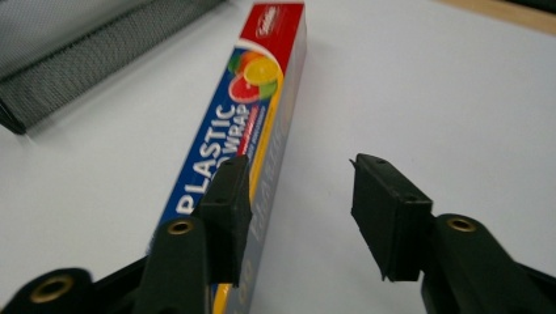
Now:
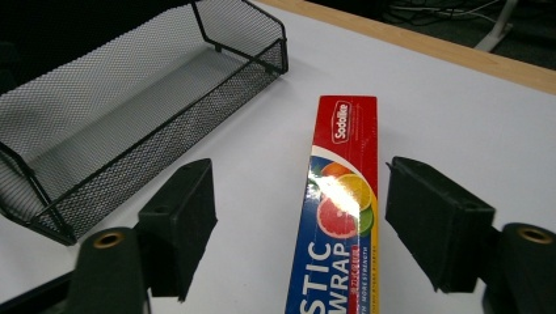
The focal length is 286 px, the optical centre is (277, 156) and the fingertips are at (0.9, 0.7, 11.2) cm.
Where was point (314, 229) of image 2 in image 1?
[224, 96]
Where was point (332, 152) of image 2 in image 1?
[253, 43]
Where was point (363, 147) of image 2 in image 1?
[282, 39]
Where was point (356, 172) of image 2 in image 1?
[270, 56]
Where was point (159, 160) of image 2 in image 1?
[105, 64]
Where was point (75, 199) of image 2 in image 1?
[17, 87]
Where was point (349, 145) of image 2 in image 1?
[270, 38]
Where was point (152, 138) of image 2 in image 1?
[98, 35]
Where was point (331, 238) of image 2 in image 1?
[236, 102]
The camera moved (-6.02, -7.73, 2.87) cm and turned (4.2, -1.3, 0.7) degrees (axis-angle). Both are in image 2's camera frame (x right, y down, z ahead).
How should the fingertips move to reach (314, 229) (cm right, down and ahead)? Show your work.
Match in image 1: (224, 96)
Lens distortion: small
With the camera's turn undone = (224, 96) rotated by (-4.2, 1.3, -0.7) degrees = (231, 118)
Shift in y = 118 − 229 = -111 px
Pixels from centre = 118 − 156 = -38 px
Depth = (focal length × move down − pixels from centre × move ahead) ÷ shift = (286 × (-7.73) − (-38) × 2.87) ÷ (-111) = (-2210.78 − (-109.06)) ÷ (-111) = -2101.72 ÷ (-111) = 18.9 cm
Right of the camera = (x − centre x) × depth ÷ focal length = (314 − 277) × 18.9 ÷ 286 = 2.4 cm
Down from the camera = (y − centre y) × depth ÷ focal length = (229 − 156) × 18.9 ÷ 286 = 4.8 cm
From the fingertips = (right, down, depth) − fingertips = (2.4, 4.8, 18.9) − (0.9, 0.7, 11.2) = (1.5, 4.1, 7.7) cm
Between the fingers? no
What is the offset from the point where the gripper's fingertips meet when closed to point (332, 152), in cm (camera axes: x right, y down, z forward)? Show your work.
Match in image 1: (253, 43)
Lens distortion: small
With the camera's turn undone = (253, 43) rotated by (-4.2, 1.3, -0.7) degrees = (259, 67)
Shift in y = 67 − 152 = -85 px
Pixels from centre = 67 − 156 = -89 px
Depth = (focal length × move down − pixels from centre × move ahead) ÷ shift = (286 × (-7.73) − (-89) × 2.87) ÷ (-85) = (-2210.78 − (-255.43)) ÷ (-85) = -1955.35 ÷ (-85) = 23.0 cm
Right of the camera = (x − centre x) × depth ÷ focal length = (332 − 277) × 23.0 ÷ 286 = 4.4 cm
Down from the camera = (y − centre y) × depth ÷ focal length = (152 − 156) × 23.0 ÷ 286 = -0.3 cm
From the fingertips = (right, down, depth) − fingertips = (4.4, -0.3, 23.0) − (0.9, 0.7, 11.2) = (3.5, -1.0, 11.8) cm
Between the fingers? no
